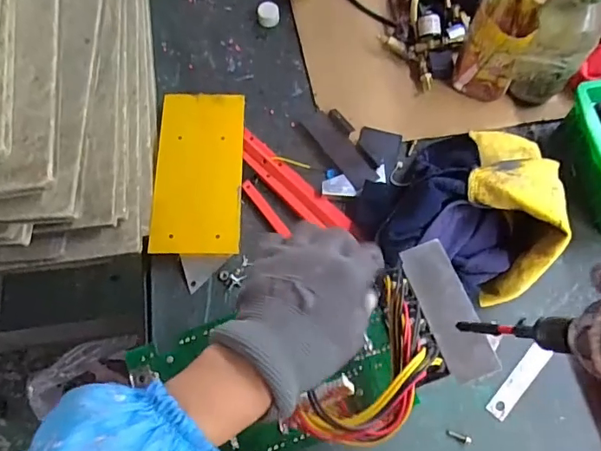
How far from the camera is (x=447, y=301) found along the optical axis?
431mm

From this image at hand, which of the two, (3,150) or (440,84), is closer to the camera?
(3,150)

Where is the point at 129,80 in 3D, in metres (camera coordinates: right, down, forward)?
(-0.213, -0.181, 0.625)

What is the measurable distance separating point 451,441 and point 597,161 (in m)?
0.345

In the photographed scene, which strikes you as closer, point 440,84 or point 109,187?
point 109,187

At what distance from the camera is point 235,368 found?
0.283 m

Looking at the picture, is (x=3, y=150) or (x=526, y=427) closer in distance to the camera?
(x=3, y=150)

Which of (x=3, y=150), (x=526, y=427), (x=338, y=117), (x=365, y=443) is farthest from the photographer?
(x=338, y=117)

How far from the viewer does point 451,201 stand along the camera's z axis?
0.517 meters

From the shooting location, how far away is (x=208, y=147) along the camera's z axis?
2.010 ft

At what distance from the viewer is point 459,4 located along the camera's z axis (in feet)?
2.208

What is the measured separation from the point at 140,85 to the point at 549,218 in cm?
50.5

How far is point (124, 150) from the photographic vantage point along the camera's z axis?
0.578 m

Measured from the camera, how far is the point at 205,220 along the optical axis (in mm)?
577

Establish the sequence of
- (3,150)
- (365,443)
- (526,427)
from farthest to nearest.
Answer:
(526,427)
(365,443)
(3,150)

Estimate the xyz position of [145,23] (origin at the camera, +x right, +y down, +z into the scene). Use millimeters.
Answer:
(-216, -280, 700)

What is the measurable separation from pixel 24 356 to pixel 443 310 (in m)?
1.197

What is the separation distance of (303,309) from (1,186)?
0.224 meters

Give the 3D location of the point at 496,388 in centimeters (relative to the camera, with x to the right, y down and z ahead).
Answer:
(20.8, 17.2, 52.0)

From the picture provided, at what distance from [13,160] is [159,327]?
0.868 ft

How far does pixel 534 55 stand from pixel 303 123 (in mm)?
279

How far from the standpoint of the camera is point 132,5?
0.678 meters

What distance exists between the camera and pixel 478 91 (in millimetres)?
649
